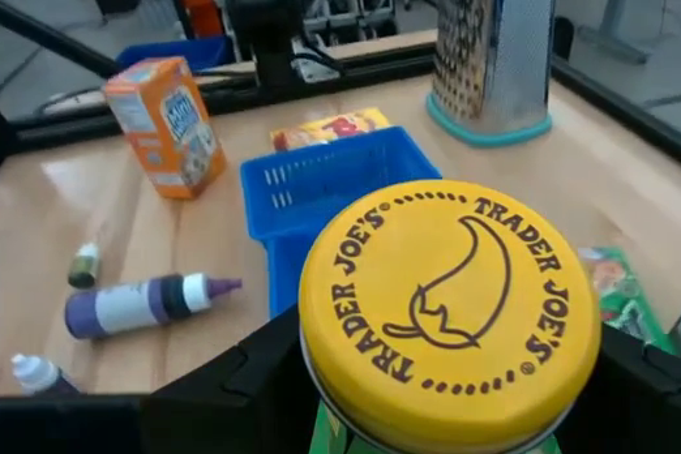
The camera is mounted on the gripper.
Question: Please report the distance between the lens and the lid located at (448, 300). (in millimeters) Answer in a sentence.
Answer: The depth of the lid located at (448, 300) is 63 millimeters.

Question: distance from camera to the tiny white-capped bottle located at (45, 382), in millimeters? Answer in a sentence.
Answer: The estimated depth of the tiny white-capped bottle located at (45, 382) from the camera is 259 millimeters.

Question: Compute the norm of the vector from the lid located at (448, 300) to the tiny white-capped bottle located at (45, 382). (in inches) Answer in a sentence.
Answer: The distance from the lid located at (448, 300) to the tiny white-capped bottle located at (45, 382) is 12.0 inches.

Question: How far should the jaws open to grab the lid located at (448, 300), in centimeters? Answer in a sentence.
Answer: The span of the lid located at (448, 300) from edge to edge is 4.5 centimeters.

